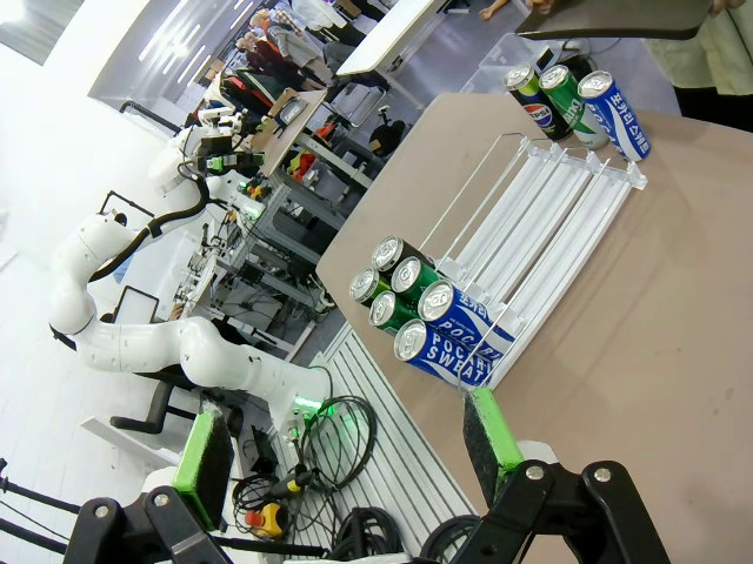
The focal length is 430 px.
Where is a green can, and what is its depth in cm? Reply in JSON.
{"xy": [414, 276], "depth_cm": 54.0}
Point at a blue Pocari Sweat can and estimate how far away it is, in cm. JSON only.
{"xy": [448, 310], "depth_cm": 46.8}
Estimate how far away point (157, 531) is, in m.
0.078
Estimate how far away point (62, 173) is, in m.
3.124
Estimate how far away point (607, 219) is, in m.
0.500
